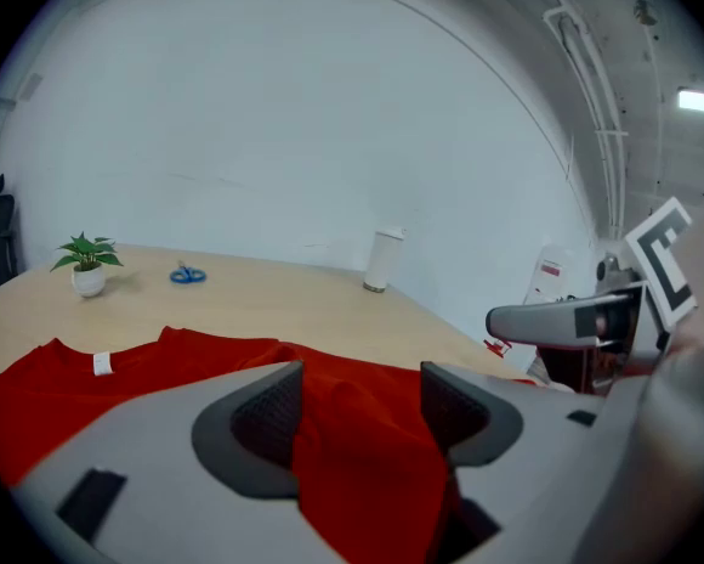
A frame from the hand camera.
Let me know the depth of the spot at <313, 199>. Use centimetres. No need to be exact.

Around 60 cm

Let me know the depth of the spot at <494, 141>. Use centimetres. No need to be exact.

Around 69 cm

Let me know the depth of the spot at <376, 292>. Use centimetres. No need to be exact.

Around 53 cm

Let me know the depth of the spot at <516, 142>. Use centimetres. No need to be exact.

Around 73 cm

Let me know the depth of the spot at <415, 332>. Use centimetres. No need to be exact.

Around 35 cm

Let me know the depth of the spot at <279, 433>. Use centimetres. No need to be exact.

Around 7 cm

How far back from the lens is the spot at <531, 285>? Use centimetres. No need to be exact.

Around 120 cm

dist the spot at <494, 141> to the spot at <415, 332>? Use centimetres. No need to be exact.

Around 116 cm

